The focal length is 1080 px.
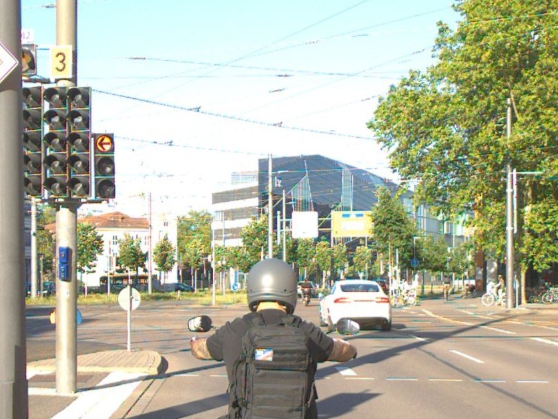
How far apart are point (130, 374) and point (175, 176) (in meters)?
27.8

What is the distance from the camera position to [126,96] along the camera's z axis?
30.6m

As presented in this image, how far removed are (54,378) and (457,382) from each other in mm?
6075

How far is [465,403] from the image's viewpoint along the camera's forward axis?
1345 centimetres

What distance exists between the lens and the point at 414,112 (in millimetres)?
65434

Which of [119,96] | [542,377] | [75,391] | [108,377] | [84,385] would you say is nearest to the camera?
[75,391]

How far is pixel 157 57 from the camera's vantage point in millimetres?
21443

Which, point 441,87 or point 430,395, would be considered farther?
point 441,87

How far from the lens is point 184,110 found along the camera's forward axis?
27392 mm

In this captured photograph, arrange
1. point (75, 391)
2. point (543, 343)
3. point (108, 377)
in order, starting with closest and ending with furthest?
1. point (75, 391)
2. point (108, 377)
3. point (543, 343)

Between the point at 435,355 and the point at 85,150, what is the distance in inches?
409

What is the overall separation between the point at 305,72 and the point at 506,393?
10227 mm

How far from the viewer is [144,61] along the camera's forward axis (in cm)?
2153

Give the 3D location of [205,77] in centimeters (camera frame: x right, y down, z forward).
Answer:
(-175, -300, 2601)

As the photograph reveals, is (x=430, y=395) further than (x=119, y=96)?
No

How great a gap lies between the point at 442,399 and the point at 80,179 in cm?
541

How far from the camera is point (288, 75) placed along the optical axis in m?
26.7

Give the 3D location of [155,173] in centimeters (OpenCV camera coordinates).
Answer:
(-527, -145, 4584)

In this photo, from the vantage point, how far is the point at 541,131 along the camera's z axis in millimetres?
63574

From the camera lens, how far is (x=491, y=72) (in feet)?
205

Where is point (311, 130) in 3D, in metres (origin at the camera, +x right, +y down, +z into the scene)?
(0.91, -2.12, 30.86)

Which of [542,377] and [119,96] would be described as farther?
[119,96]

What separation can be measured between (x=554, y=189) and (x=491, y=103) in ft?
26.1
